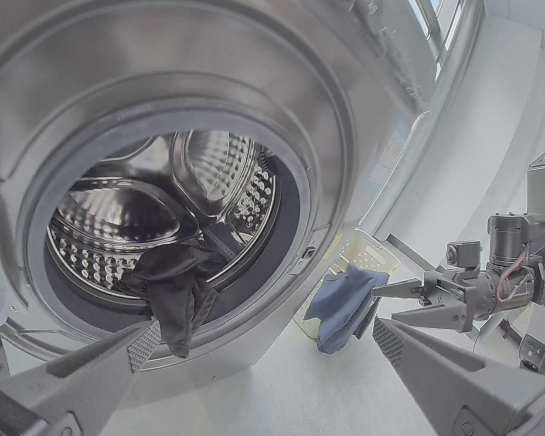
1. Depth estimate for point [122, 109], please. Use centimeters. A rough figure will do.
11 cm
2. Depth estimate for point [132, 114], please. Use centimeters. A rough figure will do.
12 cm
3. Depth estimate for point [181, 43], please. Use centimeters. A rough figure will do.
11 cm
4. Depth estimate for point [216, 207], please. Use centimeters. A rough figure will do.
58 cm
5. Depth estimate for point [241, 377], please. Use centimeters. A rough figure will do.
56 cm
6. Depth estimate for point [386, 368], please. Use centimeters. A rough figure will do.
79 cm
